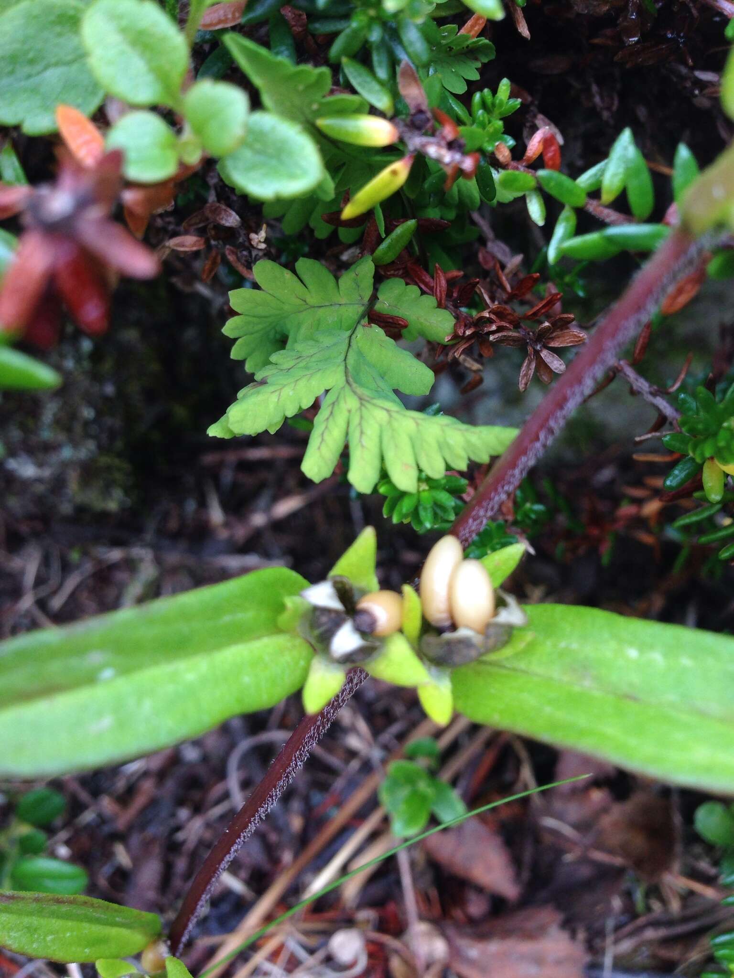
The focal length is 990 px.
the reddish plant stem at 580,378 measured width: 0.2 centimeters
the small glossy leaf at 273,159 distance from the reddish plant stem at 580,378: 2.2 centimeters
